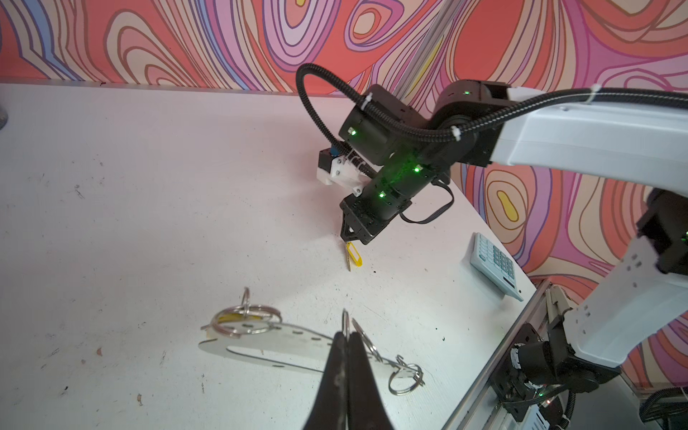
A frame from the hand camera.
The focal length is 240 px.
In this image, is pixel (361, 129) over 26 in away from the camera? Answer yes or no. No
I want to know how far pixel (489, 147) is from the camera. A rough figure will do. The depth is 0.24 m.
